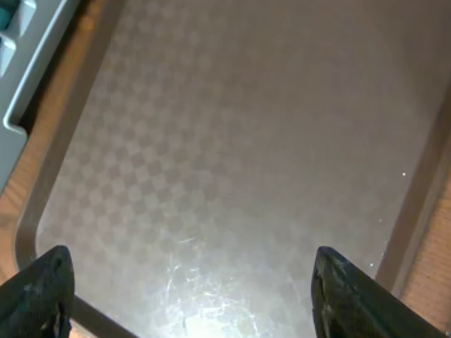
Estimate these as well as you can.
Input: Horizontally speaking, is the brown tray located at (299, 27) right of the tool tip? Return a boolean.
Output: true
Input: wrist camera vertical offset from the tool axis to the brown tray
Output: up by 1.5 cm
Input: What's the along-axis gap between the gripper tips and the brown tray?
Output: 24.4 cm
